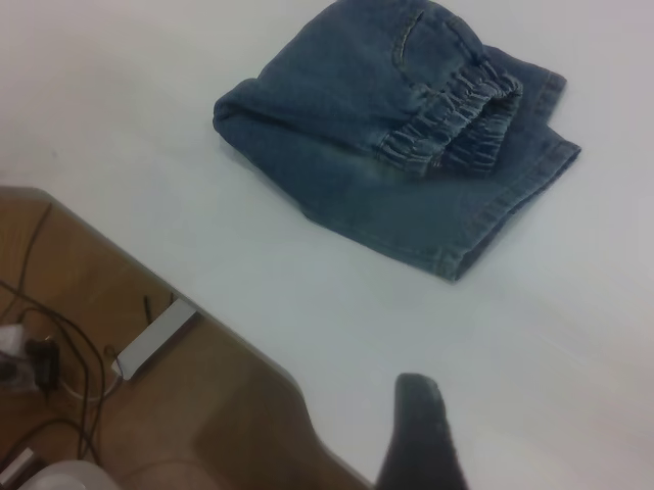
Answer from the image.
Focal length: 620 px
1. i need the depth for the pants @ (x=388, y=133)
Close to 530 millimeters.
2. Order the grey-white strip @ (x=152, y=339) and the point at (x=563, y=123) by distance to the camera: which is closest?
The point at (x=563, y=123) is nearer.
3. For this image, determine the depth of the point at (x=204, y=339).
About 1401 millimeters from the camera.
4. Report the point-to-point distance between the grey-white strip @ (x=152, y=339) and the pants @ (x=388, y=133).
Roughly 985 millimeters.
